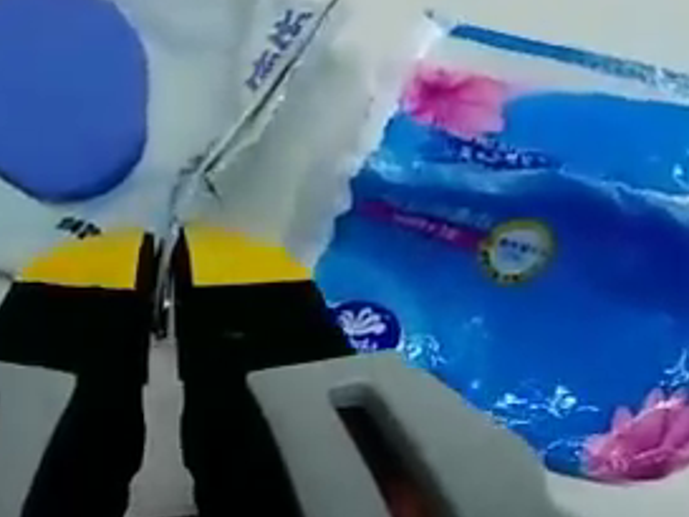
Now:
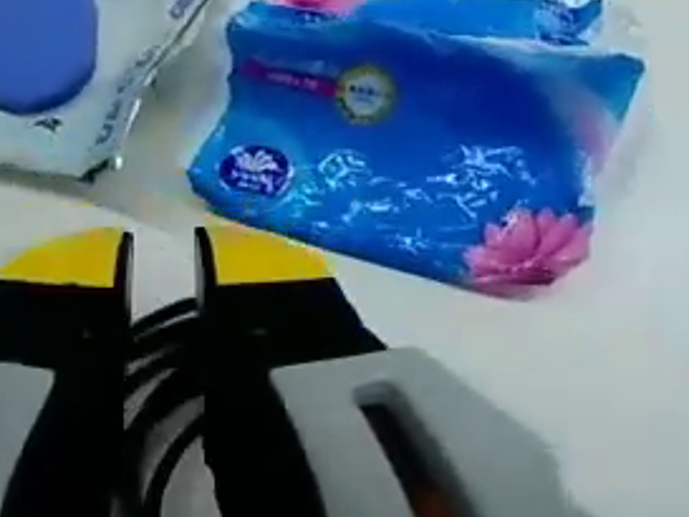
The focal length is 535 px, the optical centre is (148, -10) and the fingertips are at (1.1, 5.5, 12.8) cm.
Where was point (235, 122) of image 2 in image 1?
[337, 267]
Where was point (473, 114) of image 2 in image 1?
[635, 283]
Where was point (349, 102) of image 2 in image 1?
[495, 257]
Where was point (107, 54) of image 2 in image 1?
[160, 132]
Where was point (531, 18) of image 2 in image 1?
out of view
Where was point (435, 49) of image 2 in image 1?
[621, 209]
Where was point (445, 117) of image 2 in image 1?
[604, 284]
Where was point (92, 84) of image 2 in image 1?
[138, 175]
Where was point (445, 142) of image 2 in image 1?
[598, 316]
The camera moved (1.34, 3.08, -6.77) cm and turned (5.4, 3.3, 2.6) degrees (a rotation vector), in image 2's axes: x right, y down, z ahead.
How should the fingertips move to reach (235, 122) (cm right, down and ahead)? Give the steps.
Match in image 1: (337, 267)
Lens distortion: too large to triangulate
Depth ~ 17.4 cm
Right of the camera = (x - centre x) * depth / focal length = (235 - 148) * 17.4 / 535 = 2.8 cm
Down from the camera = (y - centre y) * depth / focal length = (122 - (-10)) * 17.4 / 535 = 4.3 cm
From the fingertips = (right, down, depth) - fingertips = (2.8, 4.3, 17.4) - (1.1, 5.5, 12.8) = (1.7, -1.2, 4.6) cm
Between the fingers? no
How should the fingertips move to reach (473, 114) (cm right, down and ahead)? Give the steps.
Match in image 1: (635, 283)
Lens distortion: too large to triangulate
Depth ~ 13.4 cm
Right of the camera ~ 9.6 cm
Down from the camera ~ 3.7 cm
From the fingertips = (right, down, depth) - fingertips = (9.6, 3.7, 13.4) - (1.1, 5.5, 12.8) = (8.5, -1.8, 0.6) cm
Between the fingers? no
